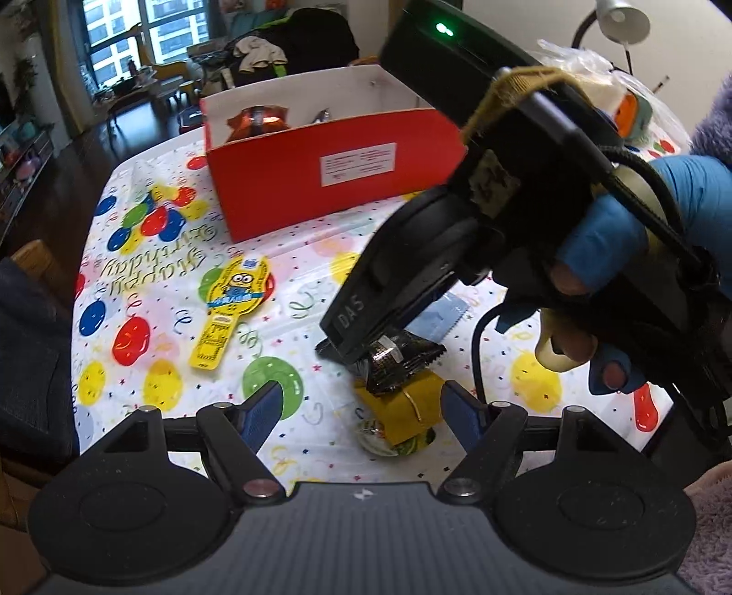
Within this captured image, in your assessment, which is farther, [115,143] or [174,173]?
[115,143]

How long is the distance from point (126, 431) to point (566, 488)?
108 millimetres

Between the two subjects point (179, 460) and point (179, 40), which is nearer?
point (179, 460)

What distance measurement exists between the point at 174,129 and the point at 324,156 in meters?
3.015

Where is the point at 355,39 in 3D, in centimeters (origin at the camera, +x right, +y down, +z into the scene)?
(-4.5, -174.9, 176.2)

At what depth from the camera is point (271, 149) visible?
268 millimetres

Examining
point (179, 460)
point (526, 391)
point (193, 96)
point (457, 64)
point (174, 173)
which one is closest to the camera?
point (457, 64)

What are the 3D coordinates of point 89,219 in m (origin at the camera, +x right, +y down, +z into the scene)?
(-1.763, -0.549, 1.642)

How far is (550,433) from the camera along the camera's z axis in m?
0.084

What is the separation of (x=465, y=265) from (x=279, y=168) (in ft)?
0.735

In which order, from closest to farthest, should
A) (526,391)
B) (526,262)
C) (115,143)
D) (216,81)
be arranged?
(526,262) < (526,391) < (216,81) < (115,143)

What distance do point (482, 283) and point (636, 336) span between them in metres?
0.207

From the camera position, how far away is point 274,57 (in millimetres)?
1504

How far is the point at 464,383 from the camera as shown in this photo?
0.780ft

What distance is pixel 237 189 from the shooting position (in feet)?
0.936

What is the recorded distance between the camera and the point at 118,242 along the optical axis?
1.130 ft

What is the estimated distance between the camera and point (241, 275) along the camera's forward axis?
11.48 inches

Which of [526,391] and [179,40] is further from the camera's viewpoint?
[179,40]

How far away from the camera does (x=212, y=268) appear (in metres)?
0.306

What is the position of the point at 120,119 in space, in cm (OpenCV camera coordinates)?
(-289.8, -221.3, 286.9)

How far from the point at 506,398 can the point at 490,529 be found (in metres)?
0.201

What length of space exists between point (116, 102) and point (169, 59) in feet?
5.680

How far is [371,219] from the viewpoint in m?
0.349
